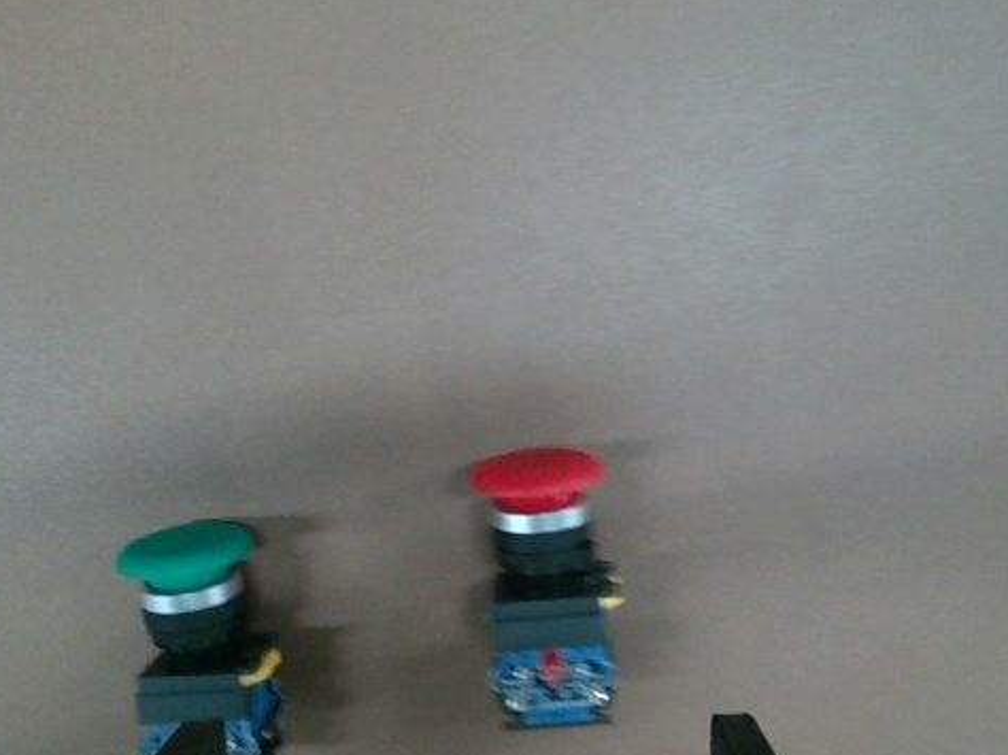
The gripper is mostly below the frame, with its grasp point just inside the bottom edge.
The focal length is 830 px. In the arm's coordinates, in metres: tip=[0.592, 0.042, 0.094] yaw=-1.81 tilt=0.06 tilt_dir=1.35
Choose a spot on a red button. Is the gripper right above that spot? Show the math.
Red button: pixel (545, 596)
Going straight down, the gripper lands at: (497, 610)
Gap right in the picture ≈ 0.015 m
Gap up in the picture ≈ 0.004 m
Picture right, in the arm's axes = (cos(yaw), sin(yaw)) = (cos(-1.81), sin(-1.81)) = (-0.237, -0.972)
Picture up, in the arm's axes = (-sin(yaw), cos(yaw)) = (0.972, -0.237)
Move = gap right × picture right + gap up × picture up = 0.015 × (-0.237, -0.972) + 0.004 × (0.972, -0.237) = (0.000, -0.016) m
Goal = tip + move = (0.592, 0.042) + (0.000, -0.016) = (0.592, 0.026) m
Distance to move = √(0.000² + (-0.016)²) = 0.016 m
Lined up (within 0.02 m)? 0.016 < 0.02, so yes
